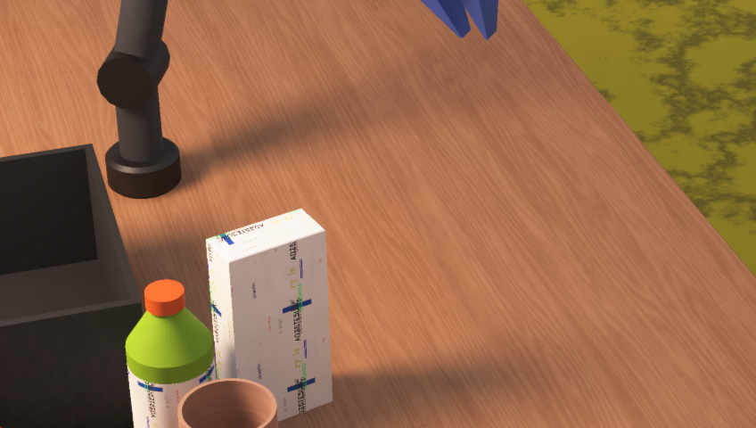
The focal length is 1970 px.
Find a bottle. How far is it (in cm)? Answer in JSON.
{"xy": [166, 356], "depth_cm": 148.3}
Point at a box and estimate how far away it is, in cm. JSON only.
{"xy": [274, 309], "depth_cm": 154.2}
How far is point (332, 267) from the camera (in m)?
1.790
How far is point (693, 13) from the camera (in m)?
4.101
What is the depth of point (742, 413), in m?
1.596
